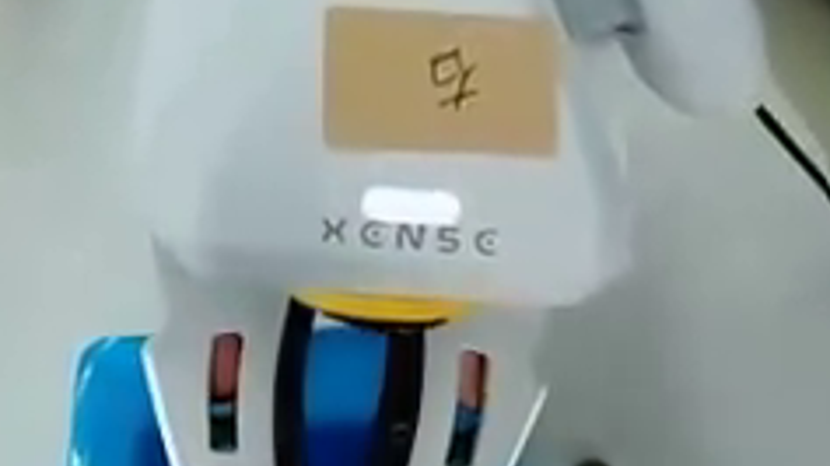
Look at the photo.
> Would you say the tan sticker at (411, 82) is wider than 3 cm?
no
> Depth estimate for the tan sticker at (411, 82), please.
7.4 cm
> I'd like the real length of the tan sticker at (411, 82), please.
2.5 cm
